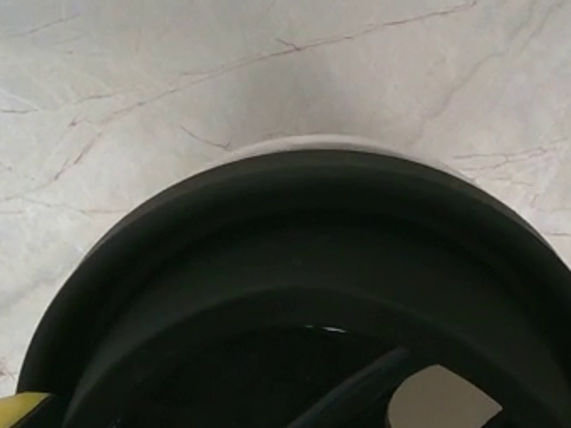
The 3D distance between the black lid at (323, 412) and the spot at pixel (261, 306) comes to 1.8 centimetres.
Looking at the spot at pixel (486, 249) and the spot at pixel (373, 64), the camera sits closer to the spot at pixel (486, 249).
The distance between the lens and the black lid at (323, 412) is 8.6 centimetres.
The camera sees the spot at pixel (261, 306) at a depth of 7.8 centimetres.
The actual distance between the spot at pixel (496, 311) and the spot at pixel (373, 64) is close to 14.2 centimetres.
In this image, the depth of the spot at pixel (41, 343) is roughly 9.6 centimetres.
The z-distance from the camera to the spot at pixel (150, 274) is 9.3 centimetres.
